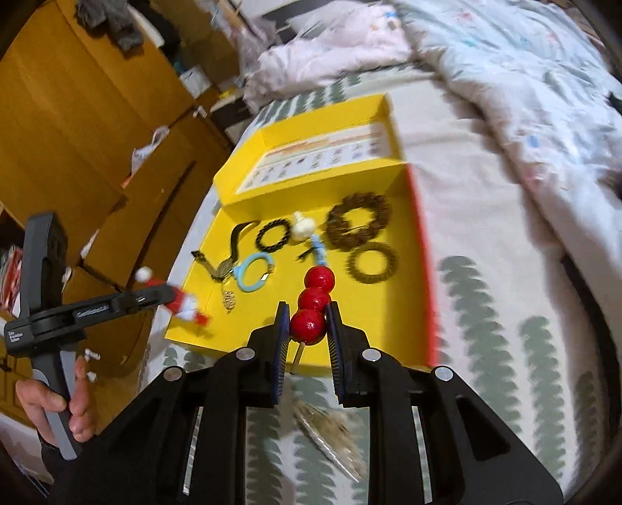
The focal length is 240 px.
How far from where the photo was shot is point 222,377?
63mm

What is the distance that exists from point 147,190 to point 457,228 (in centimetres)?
113.0

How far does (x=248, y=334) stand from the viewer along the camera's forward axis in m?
0.294

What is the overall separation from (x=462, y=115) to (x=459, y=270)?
36.8cm

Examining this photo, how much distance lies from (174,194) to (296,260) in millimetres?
1040

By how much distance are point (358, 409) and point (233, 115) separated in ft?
5.595

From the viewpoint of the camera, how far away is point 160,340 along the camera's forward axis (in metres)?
0.371

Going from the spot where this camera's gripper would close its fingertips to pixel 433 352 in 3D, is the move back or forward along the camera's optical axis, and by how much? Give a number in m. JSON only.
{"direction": "forward", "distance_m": 0.019}

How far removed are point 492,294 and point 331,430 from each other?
212 mm

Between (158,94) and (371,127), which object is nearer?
(371,127)

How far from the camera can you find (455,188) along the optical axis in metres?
0.293

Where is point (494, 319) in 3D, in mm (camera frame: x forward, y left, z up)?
(183, -191, -71)

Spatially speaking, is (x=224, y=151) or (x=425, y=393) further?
(x=224, y=151)

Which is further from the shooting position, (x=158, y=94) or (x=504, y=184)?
(x=158, y=94)

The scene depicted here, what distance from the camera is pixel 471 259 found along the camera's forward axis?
0.230m

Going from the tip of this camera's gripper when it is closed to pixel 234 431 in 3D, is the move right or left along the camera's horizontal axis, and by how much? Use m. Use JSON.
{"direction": "left", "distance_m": 0.019}

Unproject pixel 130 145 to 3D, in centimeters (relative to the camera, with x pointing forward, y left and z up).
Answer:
(92.3, 92.4, 54.4)

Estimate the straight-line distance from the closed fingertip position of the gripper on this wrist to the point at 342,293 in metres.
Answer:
0.149

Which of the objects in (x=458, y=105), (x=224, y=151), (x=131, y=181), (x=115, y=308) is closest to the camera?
(x=115, y=308)

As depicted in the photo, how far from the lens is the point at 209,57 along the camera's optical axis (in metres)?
1.252

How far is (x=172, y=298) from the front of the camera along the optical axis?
7.90 inches

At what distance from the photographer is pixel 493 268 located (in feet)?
0.698

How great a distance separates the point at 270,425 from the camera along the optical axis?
0.224 metres

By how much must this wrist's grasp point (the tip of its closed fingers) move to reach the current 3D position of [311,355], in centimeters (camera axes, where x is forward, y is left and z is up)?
(11.3, -0.4, -7.8)

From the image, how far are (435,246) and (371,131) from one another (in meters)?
0.272

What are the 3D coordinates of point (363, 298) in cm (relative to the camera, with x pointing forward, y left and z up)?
(25.7, -6.2, -5.4)

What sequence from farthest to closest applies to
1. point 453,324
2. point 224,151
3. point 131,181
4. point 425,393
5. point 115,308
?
point 224,151, point 131,181, point 453,324, point 115,308, point 425,393
